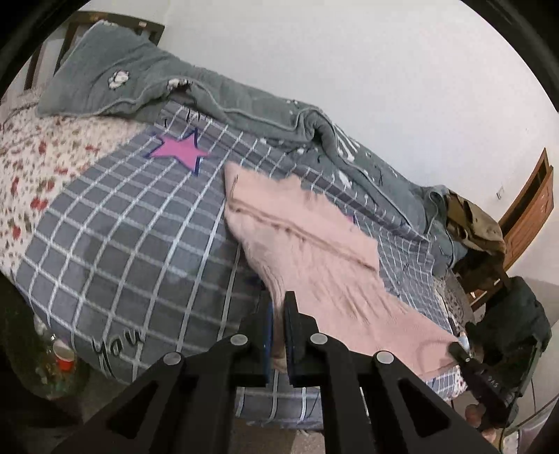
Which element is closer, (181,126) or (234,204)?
(234,204)

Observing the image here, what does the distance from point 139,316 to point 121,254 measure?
7.5cm

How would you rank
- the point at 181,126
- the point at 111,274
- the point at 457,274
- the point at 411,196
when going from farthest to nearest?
the point at 457,274 > the point at 411,196 > the point at 181,126 > the point at 111,274

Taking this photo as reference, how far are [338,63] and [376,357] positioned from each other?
1037mm

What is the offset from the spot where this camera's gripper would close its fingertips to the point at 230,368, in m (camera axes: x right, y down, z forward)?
(-0.016, 0.010, -0.065)

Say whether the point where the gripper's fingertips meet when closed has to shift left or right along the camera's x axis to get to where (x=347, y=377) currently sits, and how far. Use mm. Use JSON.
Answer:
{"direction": "right", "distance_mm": 24}

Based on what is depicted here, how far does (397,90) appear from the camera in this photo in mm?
692

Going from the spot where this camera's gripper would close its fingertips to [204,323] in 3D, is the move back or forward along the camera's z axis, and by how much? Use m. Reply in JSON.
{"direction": "forward", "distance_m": 0.089}

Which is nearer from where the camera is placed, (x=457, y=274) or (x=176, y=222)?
(x=176, y=222)

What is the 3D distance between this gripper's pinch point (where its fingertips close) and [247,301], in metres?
0.134

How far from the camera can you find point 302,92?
0.767 metres

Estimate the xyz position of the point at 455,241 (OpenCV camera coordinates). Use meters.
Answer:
(0.777, -0.003, 0.690)

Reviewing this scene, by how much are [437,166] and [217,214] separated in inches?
47.43

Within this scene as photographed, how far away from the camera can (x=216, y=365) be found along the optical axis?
0.214 ft

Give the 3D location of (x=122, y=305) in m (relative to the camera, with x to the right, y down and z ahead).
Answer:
(-0.167, 0.068, 0.182)

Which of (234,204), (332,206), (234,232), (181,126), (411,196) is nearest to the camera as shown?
(234,232)

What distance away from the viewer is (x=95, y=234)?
19.4 cm

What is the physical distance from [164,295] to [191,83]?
50.1 cm

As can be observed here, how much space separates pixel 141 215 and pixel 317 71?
0.905 meters

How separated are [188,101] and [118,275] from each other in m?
0.466

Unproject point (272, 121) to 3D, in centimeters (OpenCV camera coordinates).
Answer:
(-1.1, -34.2, 53.7)

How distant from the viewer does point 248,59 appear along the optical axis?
678mm

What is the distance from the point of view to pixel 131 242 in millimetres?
218

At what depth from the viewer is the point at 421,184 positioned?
96.7 cm

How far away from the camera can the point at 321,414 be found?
0.216 m

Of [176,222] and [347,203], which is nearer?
[176,222]

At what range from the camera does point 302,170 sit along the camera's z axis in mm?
563
